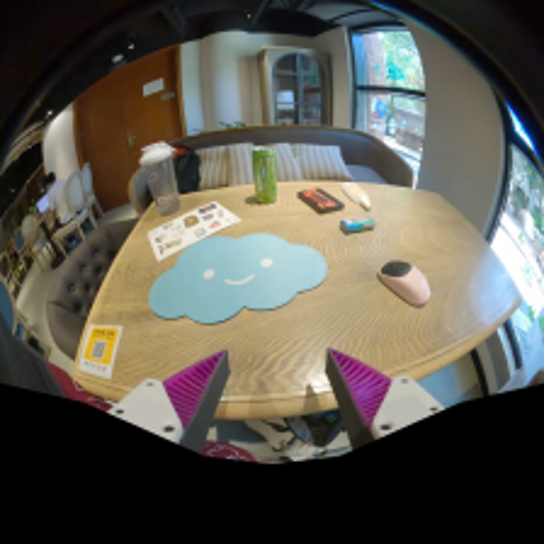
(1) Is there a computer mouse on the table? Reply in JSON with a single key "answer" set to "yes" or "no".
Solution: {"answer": "yes"}
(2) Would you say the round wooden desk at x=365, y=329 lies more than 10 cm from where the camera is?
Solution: yes
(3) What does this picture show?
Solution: A wide-angle view from a gripper facing a wooden table with a smiling blue cloud-shaped mat and several small items on it, in a room with a cushioned sofa and large windows.
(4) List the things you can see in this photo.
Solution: In view are a wooden table, a blue cloud-shaped mat, a green can, a clear cup, a sheet of stickers, a pink and black mouse, a card with a QR code, a sofa with striped cushions, a cabinet, a door, windows and two gripper fingers.
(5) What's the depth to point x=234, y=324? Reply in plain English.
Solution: The depth is 29.7 cm.
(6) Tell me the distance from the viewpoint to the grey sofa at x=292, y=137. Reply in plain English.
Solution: I'd say 133.4 cm.
